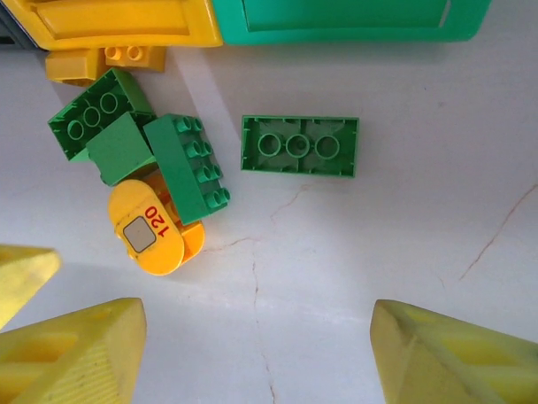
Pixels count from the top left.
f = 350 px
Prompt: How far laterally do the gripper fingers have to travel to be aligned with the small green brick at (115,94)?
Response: Left 9.0 cm.

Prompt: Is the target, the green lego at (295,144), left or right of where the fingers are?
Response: Right.

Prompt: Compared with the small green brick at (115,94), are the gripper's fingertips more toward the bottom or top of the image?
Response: Bottom.

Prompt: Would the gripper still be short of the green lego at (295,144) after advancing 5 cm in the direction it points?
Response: Yes.

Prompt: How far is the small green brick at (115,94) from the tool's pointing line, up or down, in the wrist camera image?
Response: Up 2.9 cm.

